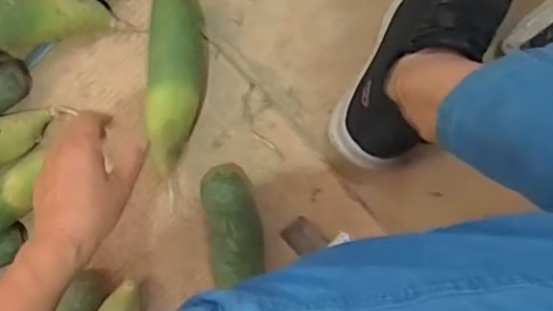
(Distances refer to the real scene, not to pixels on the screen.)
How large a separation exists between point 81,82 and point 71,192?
0.849 feet

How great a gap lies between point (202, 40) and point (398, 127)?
231mm

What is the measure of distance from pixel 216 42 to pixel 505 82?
0.307m

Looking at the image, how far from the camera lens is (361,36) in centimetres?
62.5

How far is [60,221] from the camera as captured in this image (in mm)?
386

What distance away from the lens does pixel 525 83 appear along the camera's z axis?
15.81 inches

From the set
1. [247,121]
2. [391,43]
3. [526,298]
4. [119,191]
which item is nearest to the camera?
[526,298]

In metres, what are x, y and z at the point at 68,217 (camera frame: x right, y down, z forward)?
(-0.147, 0.044, 0.388)

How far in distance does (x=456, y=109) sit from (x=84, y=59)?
39.0 cm

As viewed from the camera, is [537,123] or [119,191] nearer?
[537,123]

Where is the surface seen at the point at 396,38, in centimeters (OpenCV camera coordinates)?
(10.8, -11.0, 57.3)

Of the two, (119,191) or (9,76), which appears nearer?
(119,191)

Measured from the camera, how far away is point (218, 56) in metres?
0.628

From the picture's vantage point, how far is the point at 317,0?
0.627m

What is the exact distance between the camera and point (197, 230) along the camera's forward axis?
65.0 cm

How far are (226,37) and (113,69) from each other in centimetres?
13.1

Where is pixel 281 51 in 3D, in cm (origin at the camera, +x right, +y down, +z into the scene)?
(0.3, -11.2, 63.1)

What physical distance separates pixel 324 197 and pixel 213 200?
12.5 centimetres

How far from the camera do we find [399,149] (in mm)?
556

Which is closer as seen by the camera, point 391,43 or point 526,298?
point 526,298

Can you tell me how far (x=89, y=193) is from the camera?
40.4 centimetres

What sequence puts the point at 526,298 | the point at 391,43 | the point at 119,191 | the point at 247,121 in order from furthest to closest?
the point at 247,121, the point at 391,43, the point at 119,191, the point at 526,298

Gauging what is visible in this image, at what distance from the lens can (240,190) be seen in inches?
23.59
